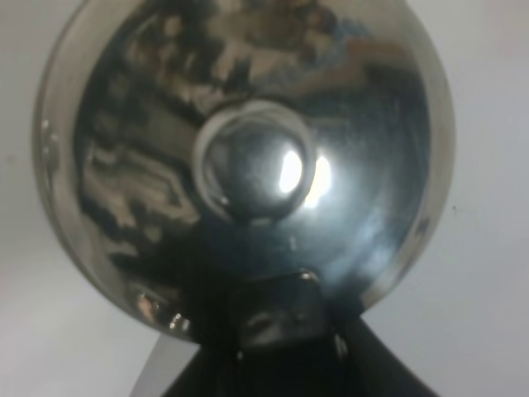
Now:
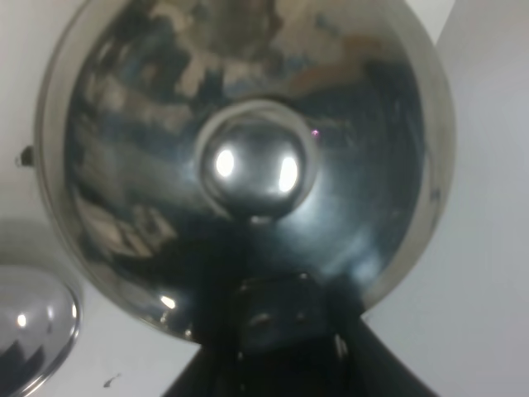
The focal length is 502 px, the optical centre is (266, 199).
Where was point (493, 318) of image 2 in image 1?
[387, 317]
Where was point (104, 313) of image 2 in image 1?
out of view
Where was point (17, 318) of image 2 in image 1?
out of view
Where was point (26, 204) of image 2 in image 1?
out of view
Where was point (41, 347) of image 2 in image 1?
out of view
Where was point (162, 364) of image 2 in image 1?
out of view
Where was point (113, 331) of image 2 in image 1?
out of view
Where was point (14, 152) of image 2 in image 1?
out of view
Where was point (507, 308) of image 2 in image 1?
[406, 306]
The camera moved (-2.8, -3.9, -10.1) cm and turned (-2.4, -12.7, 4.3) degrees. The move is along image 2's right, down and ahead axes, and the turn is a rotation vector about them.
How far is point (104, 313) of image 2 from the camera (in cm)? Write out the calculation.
Same point in image 1: out of view, so can't triangulate
Estimated depth: about 25.9 cm
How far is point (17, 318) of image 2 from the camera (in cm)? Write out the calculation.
Same point in image 1: out of view, so can't triangulate
Estimated depth: about 22.3 cm
